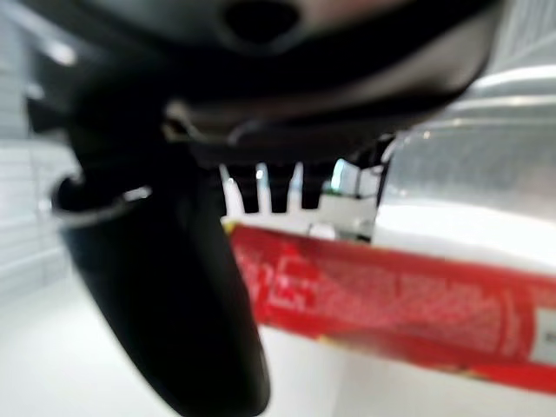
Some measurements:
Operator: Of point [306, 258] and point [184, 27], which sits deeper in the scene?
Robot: Point [306, 258]
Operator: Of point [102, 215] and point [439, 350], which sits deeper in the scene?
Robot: Point [439, 350]
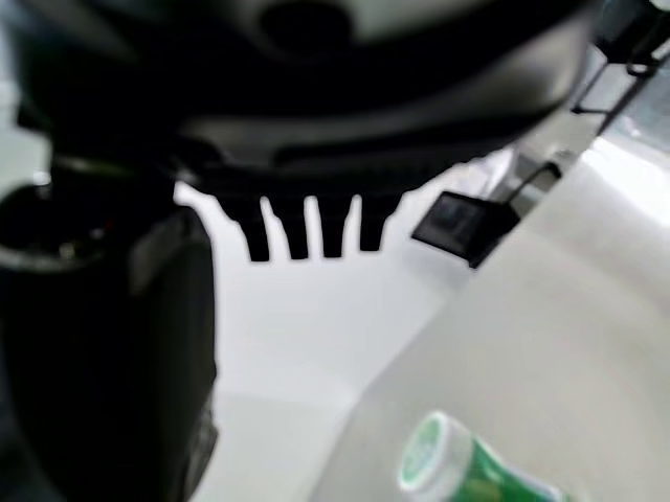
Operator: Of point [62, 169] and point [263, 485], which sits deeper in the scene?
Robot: Point [263, 485]
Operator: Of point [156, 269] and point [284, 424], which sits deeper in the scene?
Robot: Point [284, 424]
